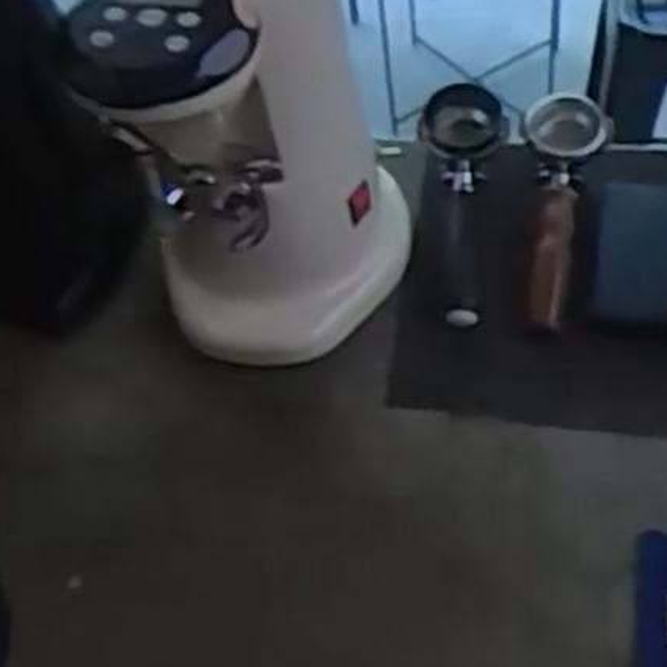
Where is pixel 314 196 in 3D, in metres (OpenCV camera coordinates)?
(-0.014, -0.102, 0.853)

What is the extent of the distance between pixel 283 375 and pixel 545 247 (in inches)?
9.47

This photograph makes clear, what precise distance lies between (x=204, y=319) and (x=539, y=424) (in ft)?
0.909

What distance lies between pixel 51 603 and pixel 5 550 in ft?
0.178

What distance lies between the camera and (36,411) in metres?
0.921

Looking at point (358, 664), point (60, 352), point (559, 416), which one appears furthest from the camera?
point (60, 352)

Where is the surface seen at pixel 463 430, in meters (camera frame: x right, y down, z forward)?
(0.102, 0.076, 0.887)

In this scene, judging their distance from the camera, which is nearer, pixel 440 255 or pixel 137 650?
pixel 137 650

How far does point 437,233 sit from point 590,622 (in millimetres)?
369

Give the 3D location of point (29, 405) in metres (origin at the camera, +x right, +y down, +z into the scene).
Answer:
(-0.238, 0.057, 0.923)

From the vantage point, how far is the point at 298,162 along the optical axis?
2.699 feet

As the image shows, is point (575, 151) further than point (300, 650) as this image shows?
Yes

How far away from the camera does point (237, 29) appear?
2.168ft

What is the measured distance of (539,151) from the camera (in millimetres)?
989

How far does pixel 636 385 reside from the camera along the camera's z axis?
879mm

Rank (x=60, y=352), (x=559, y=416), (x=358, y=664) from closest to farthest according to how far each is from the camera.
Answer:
(x=358, y=664) < (x=559, y=416) < (x=60, y=352)

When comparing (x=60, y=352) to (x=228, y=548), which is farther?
(x=60, y=352)

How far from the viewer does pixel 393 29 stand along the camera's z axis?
8.713 ft

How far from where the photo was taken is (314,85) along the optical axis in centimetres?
80.3

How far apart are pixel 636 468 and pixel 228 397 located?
32.9 cm

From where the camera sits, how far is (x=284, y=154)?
31.88 inches

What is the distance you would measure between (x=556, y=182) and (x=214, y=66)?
1.406 ft

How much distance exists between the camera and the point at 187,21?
67.0 cm
